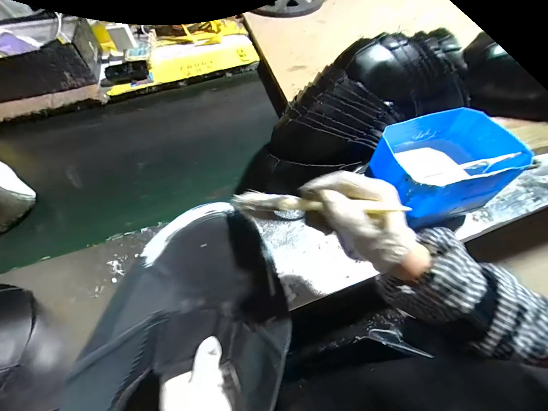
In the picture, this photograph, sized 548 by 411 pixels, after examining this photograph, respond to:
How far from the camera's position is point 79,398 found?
0.172 m

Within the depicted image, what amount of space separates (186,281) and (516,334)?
0.347m

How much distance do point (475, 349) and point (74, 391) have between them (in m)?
0.367

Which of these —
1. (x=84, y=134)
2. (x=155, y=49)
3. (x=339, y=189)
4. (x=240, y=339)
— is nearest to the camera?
(x=339, y=189)

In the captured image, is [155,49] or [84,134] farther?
[155,49]

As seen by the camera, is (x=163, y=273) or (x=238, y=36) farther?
(x=238, y=36)

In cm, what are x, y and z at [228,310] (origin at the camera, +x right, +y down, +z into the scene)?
(-5.6, 12.8, 28.8)

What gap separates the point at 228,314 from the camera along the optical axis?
28.8 centimetres

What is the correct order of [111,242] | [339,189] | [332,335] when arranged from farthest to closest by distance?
[332,335] > [111,242] > [339,189]

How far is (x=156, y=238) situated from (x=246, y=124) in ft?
1.873

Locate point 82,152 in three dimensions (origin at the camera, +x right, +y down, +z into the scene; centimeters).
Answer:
(-52.5, -14.5, 64.7)

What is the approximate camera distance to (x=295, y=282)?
1.198 feet

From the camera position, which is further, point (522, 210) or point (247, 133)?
point (247, 133)

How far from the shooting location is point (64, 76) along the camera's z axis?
0.613 meters

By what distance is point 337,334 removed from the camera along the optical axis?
47.7 centimetres

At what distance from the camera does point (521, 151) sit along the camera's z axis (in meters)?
0.333

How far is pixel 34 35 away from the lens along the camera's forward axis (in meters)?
0.669

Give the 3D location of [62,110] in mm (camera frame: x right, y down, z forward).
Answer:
(-552, -249, 616)

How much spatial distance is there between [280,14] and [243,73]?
1.031 feet

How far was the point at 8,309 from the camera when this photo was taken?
1.093 ft

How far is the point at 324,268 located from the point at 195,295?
0.212m

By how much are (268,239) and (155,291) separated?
8.11 inches

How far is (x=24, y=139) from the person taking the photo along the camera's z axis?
1.995 ft
